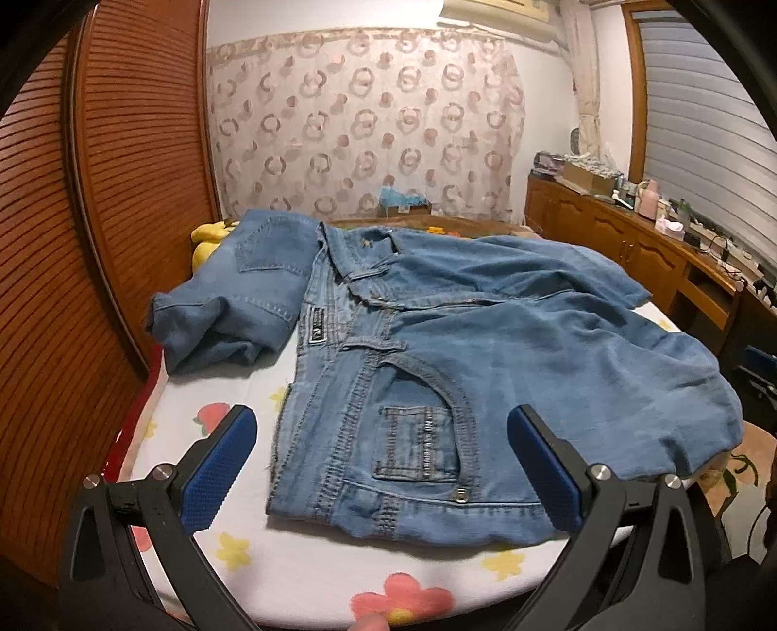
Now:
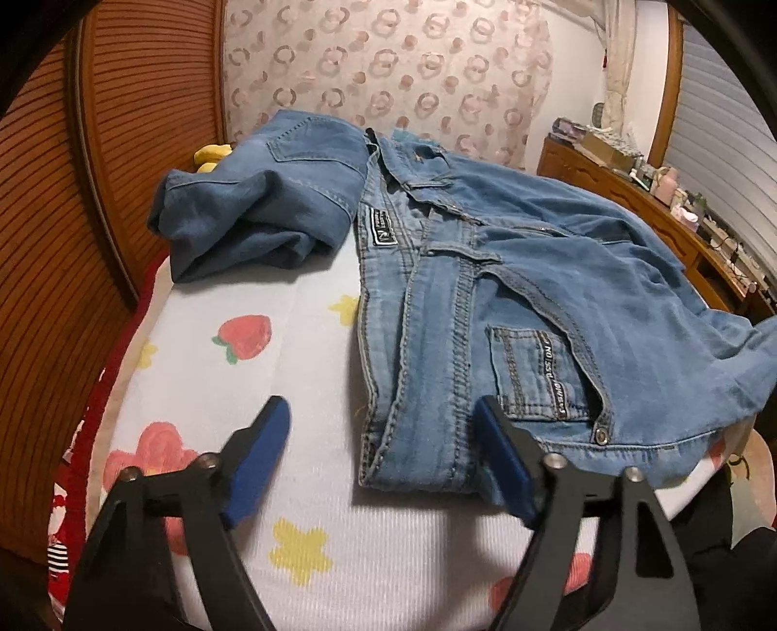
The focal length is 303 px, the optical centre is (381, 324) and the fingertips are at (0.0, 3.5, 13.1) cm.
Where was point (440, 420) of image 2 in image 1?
[315, 476]
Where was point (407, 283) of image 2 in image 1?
[319, 377]
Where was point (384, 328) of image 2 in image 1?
[295, 414]
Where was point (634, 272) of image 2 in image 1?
[560, 327]
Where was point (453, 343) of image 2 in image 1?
[342, 422]
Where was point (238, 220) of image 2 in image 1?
[206, 332]
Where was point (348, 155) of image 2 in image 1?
[295, 259]
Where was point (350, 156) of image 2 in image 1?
[296, 259]
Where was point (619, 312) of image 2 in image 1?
[537, 371]
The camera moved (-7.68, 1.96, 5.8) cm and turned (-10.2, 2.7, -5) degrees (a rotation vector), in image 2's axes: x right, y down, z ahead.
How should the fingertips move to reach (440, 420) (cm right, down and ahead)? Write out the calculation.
Same point in image 1: (315, 476)
Lens distortion: too large to triangulate
Depth ≈ 11.2 cm
Right of the camera ≈ 2.3 cm
Down from the camera ≈ 3.8 cm
From the fingertips = (right, down, depth) − fingertips = (2.3, 3.8, 11.2) − (0.0, 3.5, 13.1) = (2.3, 0.3, -1.9) cm
If I closed now, would that point be between the fingertips? maybe
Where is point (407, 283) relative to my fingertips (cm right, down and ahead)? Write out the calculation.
Same point in image 1: (319, 377)
Lens distortion: small
With the camera's turn undone = (319, 377) rotated by (10.2, -2.7, 5) degrees = (303, 317)
Shift in x = 303 − 407 = -104 px
Pixels from centre = 303 − 381 = -78 px
Depth = (focal length × move right − pixels from centre × move ahead) / shift = (303 × (-7.68) − (-78) × 5.8) / (-104) = (-2327.04 − (-452.4)) / (-104) = -1874.64 / (-104) = 18.0 cm
Right of the camera = (x − centre x) × depth / focal length = (407 − 381) × 18.0 / 303 = 1.5 cm
Down from the camera = (y − centre y) × depth / focal length = (283 − 324) × 18.0 / 303 = -2.4 cm
From the fingertips = (right, down, depth) − fingertips = (1.5, -2.4, 18.0) − (0.0, 3.5, 13.1) = (1.5, -5.9, 4.9) cm
If I closed now, would that point be between the fingertips? no
